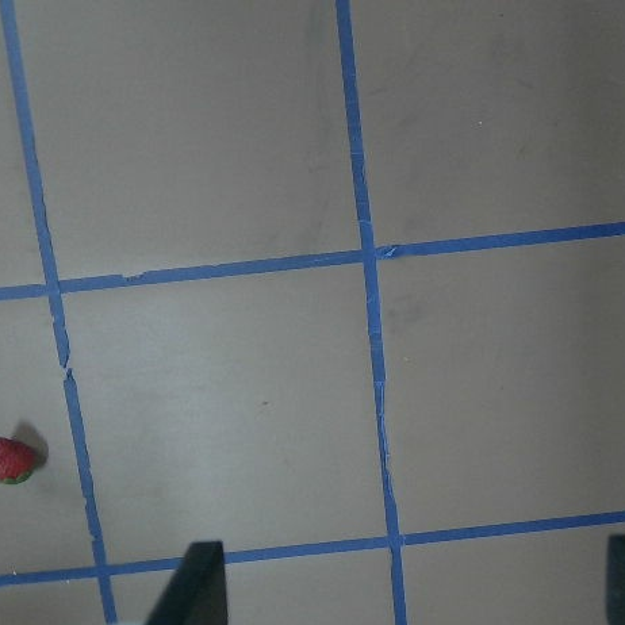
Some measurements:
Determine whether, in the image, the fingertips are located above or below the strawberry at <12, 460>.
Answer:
below
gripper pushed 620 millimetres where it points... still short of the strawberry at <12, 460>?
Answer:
no
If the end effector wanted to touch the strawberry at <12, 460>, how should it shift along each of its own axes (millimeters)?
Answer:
left by 283 millimetres, down by 77 millimetres, forward by 308 millimetres
